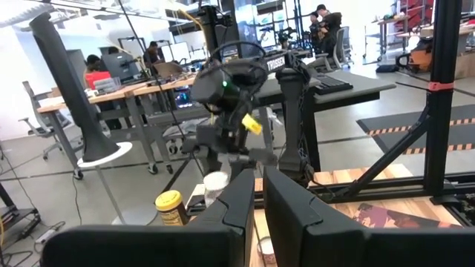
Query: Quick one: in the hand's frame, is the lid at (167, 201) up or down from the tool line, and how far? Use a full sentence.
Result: In the eye-in-hand camera, the up/down gap between the gripper's aim and the lid at (167, 201) is 21.5 centimeters down.
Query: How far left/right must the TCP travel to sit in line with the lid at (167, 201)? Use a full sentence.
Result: To line the gripper up with the lid at (167, 201), it needs to move 14.7 centimeters to the left.
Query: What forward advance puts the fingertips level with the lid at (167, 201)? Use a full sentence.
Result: In the gripper's forward direction, the gap from the tips to the lid at (167, 201) measures 28.6 centimeters.
